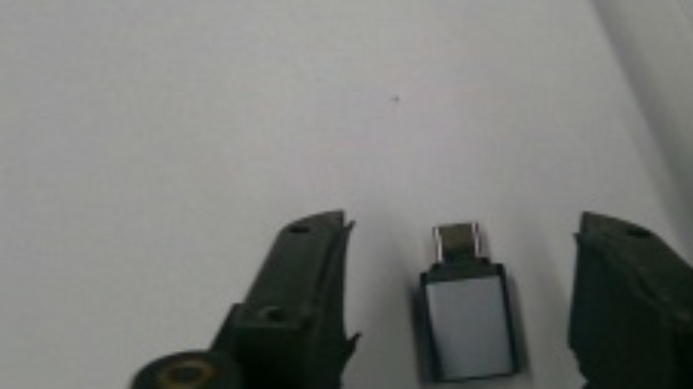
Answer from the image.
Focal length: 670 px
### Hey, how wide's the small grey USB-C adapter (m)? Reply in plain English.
The estimated width of the small grey USB-C adapter is 0.014 m.

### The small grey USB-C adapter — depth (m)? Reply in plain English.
The estimated depth of the small grey USB-C adapter from the camera is 0.108 m.

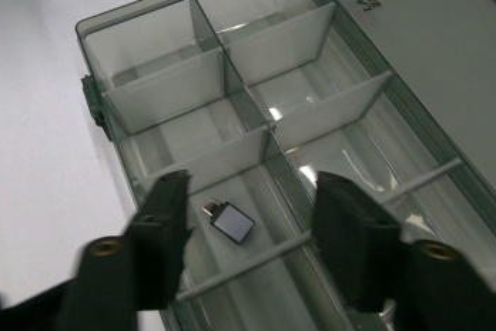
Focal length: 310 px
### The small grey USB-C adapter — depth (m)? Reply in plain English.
The estimated depth of the small grey USB-C adapter from the camera is 0.156 m.

